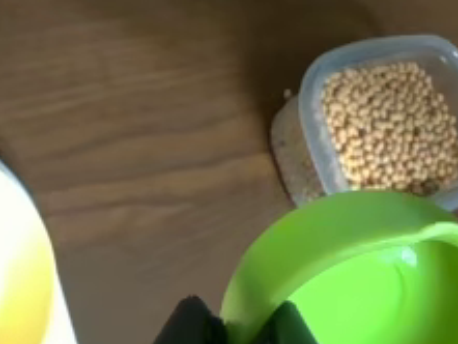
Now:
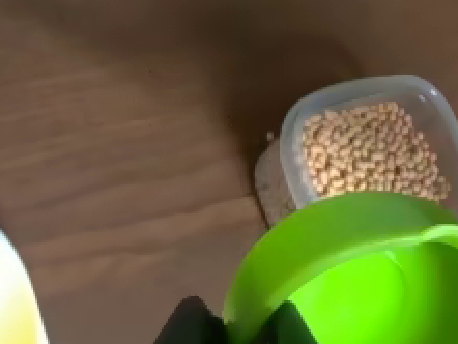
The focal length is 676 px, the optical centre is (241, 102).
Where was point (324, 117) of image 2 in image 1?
[344, 74]
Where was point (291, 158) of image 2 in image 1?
[310, 115]
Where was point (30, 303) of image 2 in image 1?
[45, 250]
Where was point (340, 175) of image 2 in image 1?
[359, 134]
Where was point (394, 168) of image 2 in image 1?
[413, 130]
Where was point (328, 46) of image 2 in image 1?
[349, 5]
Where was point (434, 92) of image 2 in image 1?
[456, 53]
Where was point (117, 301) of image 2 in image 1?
[131, 253]
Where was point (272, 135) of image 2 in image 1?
[290, 92]
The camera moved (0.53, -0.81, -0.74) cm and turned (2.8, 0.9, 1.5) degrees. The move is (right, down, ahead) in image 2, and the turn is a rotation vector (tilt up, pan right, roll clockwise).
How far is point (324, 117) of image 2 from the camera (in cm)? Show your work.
Match in image 1: (344, 74)
Lens distortion: small
With the camera's turn undone = (344, 74) rotated by (-2.8, -0.9, -1.5) degrees = (333, 105)
Disparity in y = 105 - 117 = -12 px
Pixels from centre = 105 - 102 = 3 px
Depth = (focal length * move down - pixels from centre * move ahead) / disparity = (676 * (-0.81) - 3 * (-0.74)) / (-12) = (-547.56 - (-2.22)) / (-12) = -545.34 / (-12) = 45.4 cm
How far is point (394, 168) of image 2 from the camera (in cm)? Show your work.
Match in image 1: (413, 130)
Lens distortion: small
With the camera's turn undone = (413, 130) rotated by (-2.8, -0.9, -1.5) degrees = (403, 159)
Disparity in x = 403 - 394 = 9 px, too small to triangulate
Depth by eye: about 48.1 cm
